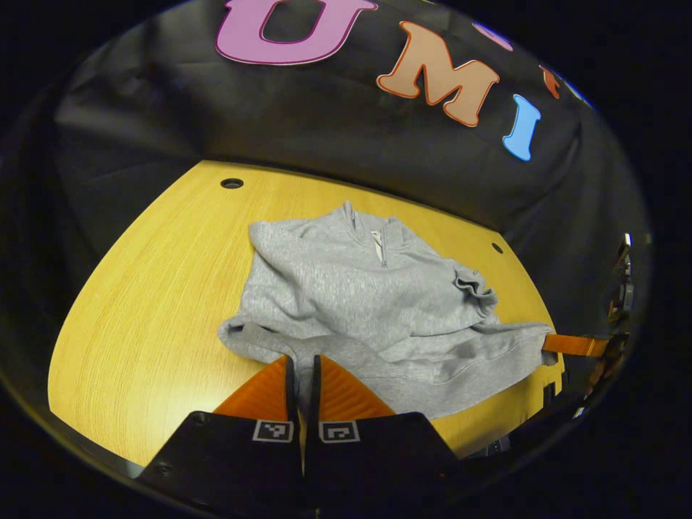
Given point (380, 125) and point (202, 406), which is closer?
point (202, 406)

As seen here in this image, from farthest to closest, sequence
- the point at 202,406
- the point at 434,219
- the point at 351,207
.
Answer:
the point at 434,219 > the point at 351,207 > the point at 202,406

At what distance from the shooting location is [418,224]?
1.856 feet

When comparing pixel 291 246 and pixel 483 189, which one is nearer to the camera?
pixel 291 246

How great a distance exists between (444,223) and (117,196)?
2.911ft

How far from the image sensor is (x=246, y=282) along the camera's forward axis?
10.41 inches

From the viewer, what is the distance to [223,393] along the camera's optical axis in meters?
0.17

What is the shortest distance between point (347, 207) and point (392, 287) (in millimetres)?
250

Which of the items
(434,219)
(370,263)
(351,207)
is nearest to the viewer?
(370,263)

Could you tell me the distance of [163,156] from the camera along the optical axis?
0.35 m

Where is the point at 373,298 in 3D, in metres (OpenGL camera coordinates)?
(0.033, -0.050, -0.261)

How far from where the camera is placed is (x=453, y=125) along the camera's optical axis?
0.42m

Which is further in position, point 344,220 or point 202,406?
point 344,220

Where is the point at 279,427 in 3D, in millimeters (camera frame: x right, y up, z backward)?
(-20, -68, -59)

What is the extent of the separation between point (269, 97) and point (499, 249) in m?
0.82

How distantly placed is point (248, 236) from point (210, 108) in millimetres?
322

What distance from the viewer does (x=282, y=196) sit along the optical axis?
0.46 m

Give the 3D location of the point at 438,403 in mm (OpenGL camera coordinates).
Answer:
(108, -170, -187)

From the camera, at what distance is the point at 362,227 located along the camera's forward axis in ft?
1.48

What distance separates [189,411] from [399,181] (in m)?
0.65

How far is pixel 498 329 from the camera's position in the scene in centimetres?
30.1

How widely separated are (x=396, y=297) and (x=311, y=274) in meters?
0.11

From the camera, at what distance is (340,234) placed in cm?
40.8
